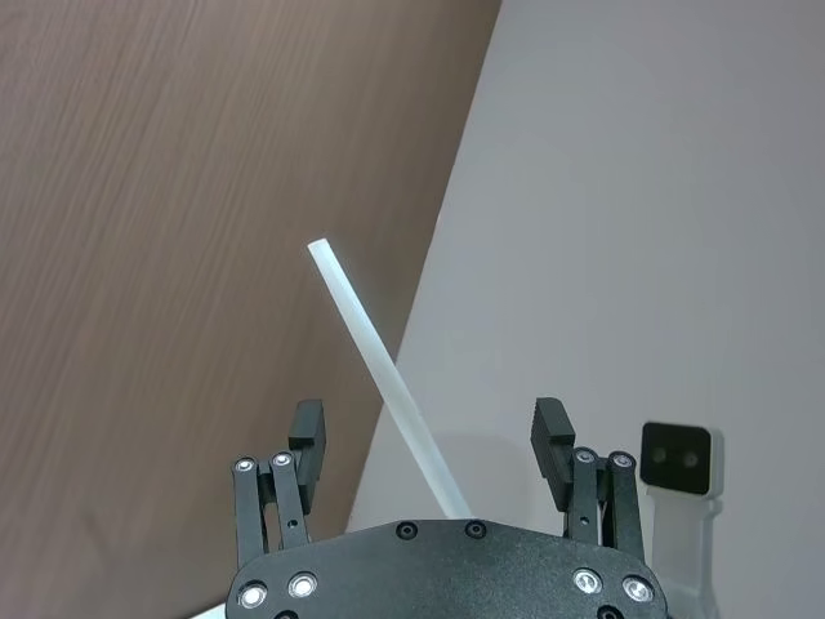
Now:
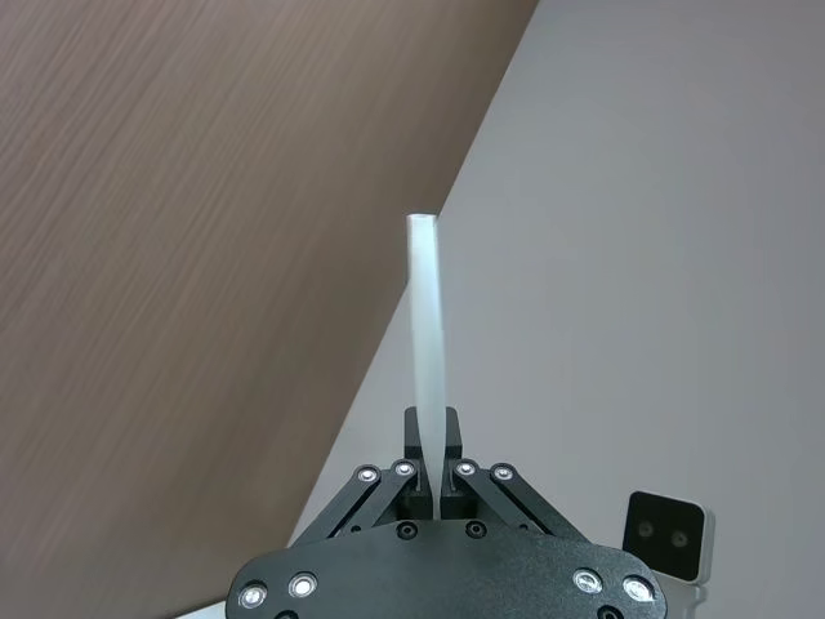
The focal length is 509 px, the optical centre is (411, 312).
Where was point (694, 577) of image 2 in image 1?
[705, 491]
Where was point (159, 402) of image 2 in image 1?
[209, 403]
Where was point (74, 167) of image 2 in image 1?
[99, 204]
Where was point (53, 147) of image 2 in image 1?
[78, 190]
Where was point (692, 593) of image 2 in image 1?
[706, 506]
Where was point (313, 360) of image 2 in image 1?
[345, 345]
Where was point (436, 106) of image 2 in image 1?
[425, 81]
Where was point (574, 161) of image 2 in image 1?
[571, 112]
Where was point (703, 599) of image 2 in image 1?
[718, 510]
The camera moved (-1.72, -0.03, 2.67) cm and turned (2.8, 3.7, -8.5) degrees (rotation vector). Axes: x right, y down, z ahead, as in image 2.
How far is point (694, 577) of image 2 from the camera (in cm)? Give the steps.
Match in image 1: (705, 491)
Lens distortion: small
With the camera's turn undone = (705, 491) rotated by (-2.8, -3.7, 8.5) degrees = (638, 552)
Parallax in x = 638 - 694 = -56 px
Pixels from centre = 638 - 411 = 227 px
Depth = (focal length × move right - pixels from centre × move ahead) / parallax = (509 × (-1.72) - 227 × 2.67) / (-56) = (-875.48 - 606.09) / (-56) = -1481.57 / (-56) = 26.5 cm
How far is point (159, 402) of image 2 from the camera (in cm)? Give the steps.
Match in image 1: (209, 403)
Lens distortion: small
With the camera's turn undone = (209, 403) rotated by (-2.8, -3.7, 8.5) degrees = (154, 397)
Parallax in x = 154 - 159 = -5 px, too small to triangulate
Estimated depth ≈ 46.1 cm
